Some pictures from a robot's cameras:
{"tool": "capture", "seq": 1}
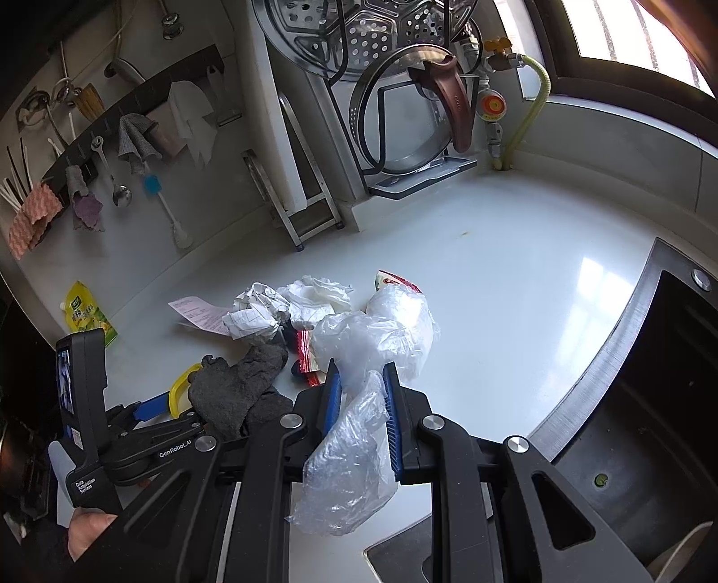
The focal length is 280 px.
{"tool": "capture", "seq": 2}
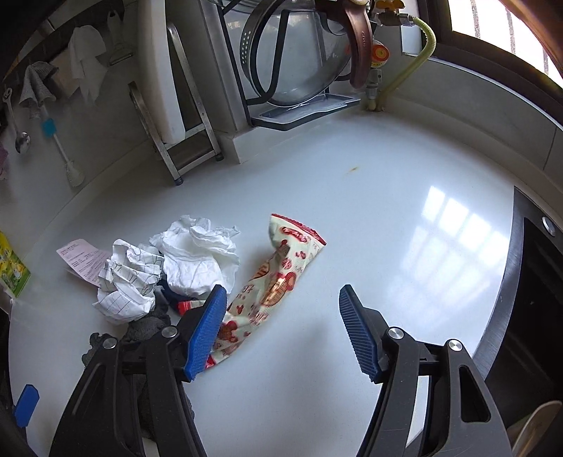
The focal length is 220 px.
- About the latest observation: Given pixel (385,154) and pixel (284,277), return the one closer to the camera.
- Pixel (284,277) is closest.
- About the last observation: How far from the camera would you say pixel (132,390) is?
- 4.9 centimetres or so.
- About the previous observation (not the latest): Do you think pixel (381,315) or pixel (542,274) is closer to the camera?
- The nearer one is pixel (381,315).
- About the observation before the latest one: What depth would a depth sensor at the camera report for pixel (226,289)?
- Somewhere near 40.6 centimetres.
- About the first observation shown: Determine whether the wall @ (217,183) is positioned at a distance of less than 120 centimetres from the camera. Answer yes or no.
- Yes.
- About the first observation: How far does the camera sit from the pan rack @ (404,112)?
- About 30.7 centimetres.
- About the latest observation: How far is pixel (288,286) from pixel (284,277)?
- Just about 0.8 centimetres.
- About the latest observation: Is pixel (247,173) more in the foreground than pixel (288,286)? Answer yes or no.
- No.
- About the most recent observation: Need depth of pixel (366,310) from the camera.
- Maybe 9.1 centimetres.
